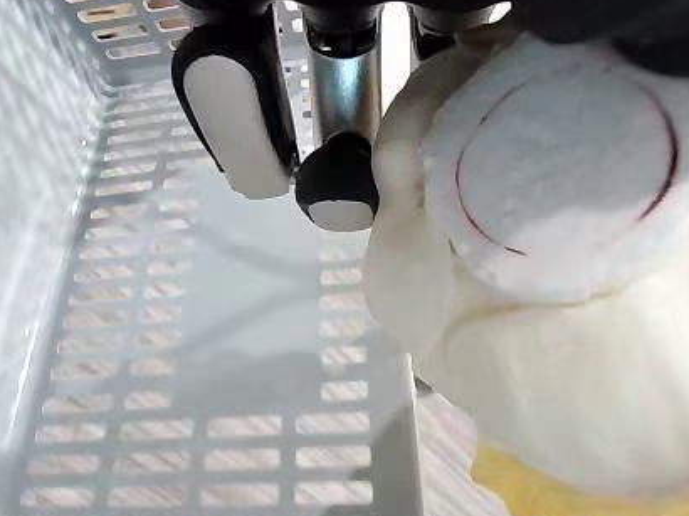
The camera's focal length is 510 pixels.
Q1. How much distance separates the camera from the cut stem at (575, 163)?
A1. approx. 0.065m

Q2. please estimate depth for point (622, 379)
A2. approx. 0.062m

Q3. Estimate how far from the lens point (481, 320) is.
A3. approx. 0.075m

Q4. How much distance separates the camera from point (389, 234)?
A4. approx. 0.092m

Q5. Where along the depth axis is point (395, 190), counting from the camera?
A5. approx. 0.089m

